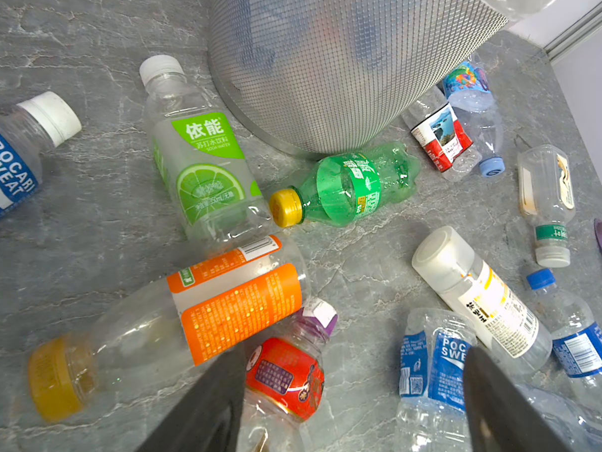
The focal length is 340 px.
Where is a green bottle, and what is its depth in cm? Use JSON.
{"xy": [354, 181], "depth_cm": 30.0}
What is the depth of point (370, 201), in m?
0.312
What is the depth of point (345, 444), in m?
0.271
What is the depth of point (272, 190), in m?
0.326
